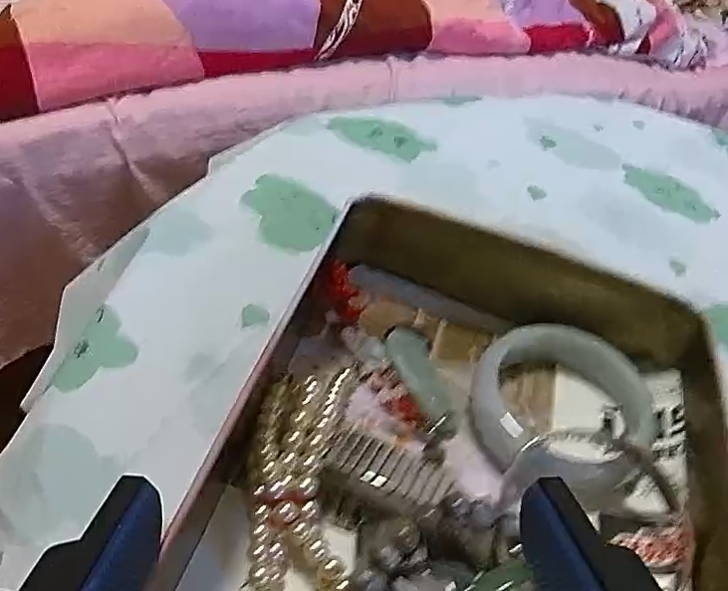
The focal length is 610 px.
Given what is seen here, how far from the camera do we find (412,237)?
24.0 centimetres

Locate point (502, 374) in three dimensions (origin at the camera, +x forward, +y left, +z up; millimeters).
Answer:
(234, -54, -31)

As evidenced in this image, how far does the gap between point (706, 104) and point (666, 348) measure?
44.10 inches

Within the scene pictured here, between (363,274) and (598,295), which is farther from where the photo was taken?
(363,274)

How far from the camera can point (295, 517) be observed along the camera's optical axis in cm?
15.8

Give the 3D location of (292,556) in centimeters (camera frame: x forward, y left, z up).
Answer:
(15.7, 1.9, -7.2)

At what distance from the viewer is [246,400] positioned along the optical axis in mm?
148

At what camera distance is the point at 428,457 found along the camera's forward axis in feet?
0.655

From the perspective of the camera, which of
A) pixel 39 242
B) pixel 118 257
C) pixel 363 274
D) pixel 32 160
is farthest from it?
pixel 39 242

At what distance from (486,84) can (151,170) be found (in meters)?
0.498

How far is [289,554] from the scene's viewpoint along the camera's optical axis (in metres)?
0.157

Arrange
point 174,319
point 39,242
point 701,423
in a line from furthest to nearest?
point 39,242 → point 174,319 → point 701,423

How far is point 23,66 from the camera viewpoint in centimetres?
60.0

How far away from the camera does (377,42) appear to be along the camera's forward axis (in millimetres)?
810

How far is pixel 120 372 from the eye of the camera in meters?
0.204

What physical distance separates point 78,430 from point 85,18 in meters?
0.636

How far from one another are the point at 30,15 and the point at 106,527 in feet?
2.497

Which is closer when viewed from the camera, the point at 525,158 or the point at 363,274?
the point at 363,274

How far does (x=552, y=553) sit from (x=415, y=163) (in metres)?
0.266

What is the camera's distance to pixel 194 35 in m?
0.688

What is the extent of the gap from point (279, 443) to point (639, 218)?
263 millimetres

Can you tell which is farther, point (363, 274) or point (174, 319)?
point (363, 274)

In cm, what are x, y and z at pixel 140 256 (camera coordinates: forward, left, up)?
(24.8, 9.4, 1.7)
